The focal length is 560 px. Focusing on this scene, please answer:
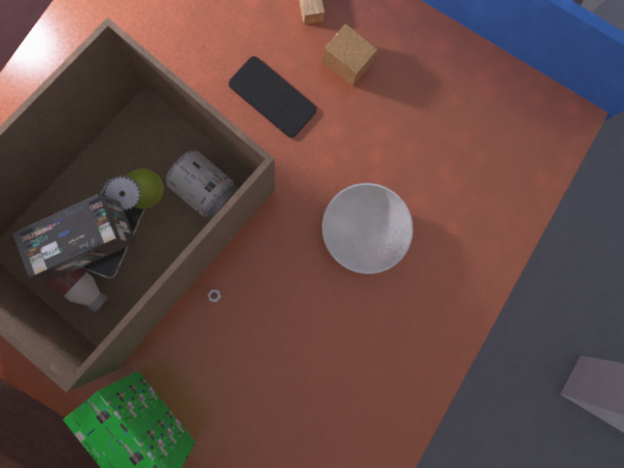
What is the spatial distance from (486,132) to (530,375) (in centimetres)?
91.1

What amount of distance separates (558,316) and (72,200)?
4.475ft

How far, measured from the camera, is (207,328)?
94.0cm

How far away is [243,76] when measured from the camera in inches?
38.84

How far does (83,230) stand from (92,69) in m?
0.24

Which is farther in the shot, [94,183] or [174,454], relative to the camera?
[94,183]

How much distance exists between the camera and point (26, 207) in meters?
0.93

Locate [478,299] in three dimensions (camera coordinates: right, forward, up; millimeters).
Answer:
(289, 974, -113)

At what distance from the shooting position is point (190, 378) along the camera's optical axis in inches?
36.57

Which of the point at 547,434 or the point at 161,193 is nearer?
the point at 161,193

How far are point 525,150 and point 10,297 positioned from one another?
0.88 m

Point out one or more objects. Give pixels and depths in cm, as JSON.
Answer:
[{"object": "jar", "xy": [200, 183], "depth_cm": 88.8}, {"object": "box", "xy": [74, 237], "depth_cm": 75.3}]

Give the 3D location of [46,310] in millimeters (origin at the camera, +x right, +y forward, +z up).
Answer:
(-422, 892, -122)

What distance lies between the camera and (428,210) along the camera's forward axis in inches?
38.88

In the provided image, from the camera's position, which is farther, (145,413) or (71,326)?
(71,326)

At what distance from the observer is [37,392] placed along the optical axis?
2.990 ft

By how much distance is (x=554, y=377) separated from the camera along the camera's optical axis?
1.63 m

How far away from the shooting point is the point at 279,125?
38.59 inches
